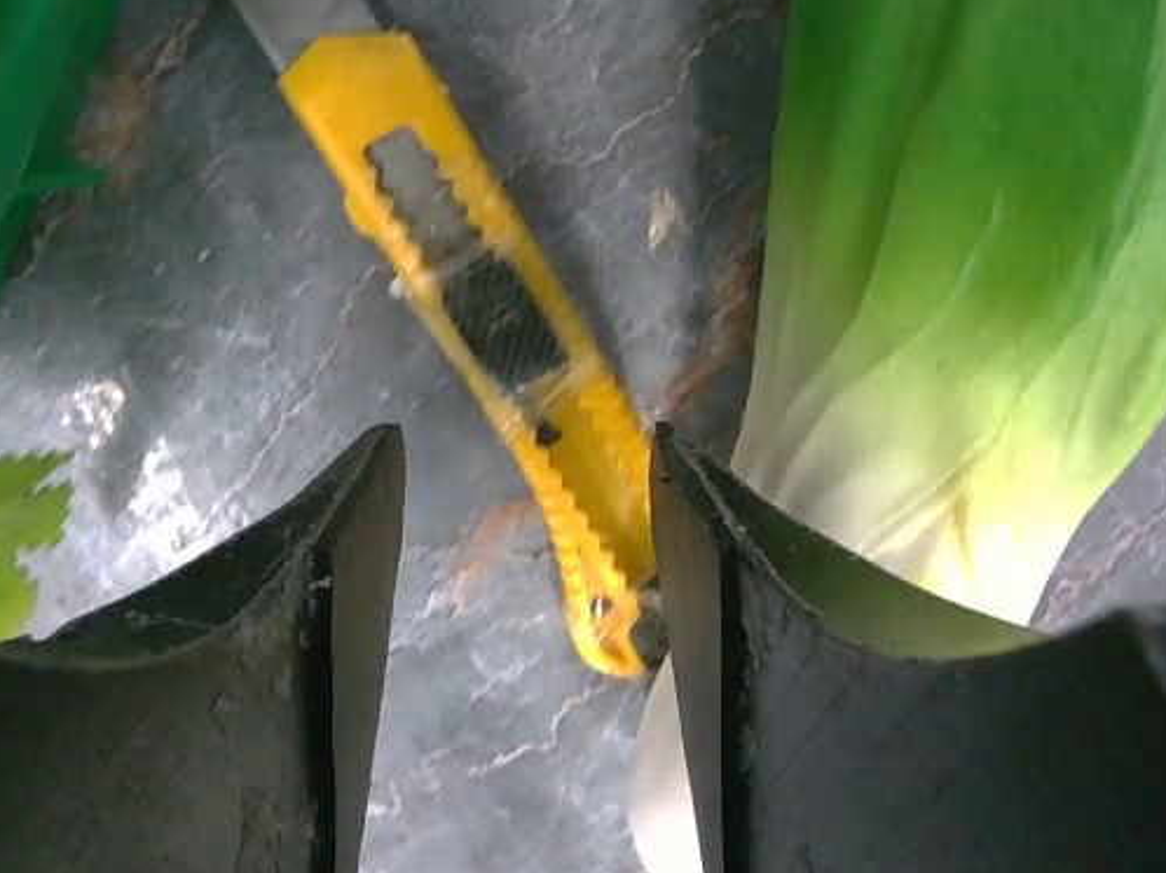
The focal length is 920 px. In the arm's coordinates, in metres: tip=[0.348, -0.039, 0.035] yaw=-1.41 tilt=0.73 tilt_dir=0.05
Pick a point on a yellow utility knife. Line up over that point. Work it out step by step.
Yellow utility knife: at (368, 101)
Spot straight below the gripper: (518, 429)
Gap right in the picture ≈ -0.024 m
Gap up in the picture ≈ 0.057 m
Picture right, in the arm's axes = (cos(yaw), sin(yaw)) = (cos(-1.41), sin(-1.41)) = (0.160, -0.987)
Picture up, in the arm's axes = (-sin(yaw), cos(yaw)) = (0.987, 0.160)
Move = gap right · picture right + gap up · picture up = -0.024 · (0.160, -0.987) + 0.057 · (0.987, 0.160) = (0.052, 0.033) m
Goal = tip + move = (0.348, -0.039) + (0.052, 0.033) = (0.400, -0.006) m
Length of the move = √(0.052² + 0.033²) = 0.062 m
Lined up before moving (within 0.02 m)? 0.062 ≥ 0.02, so no
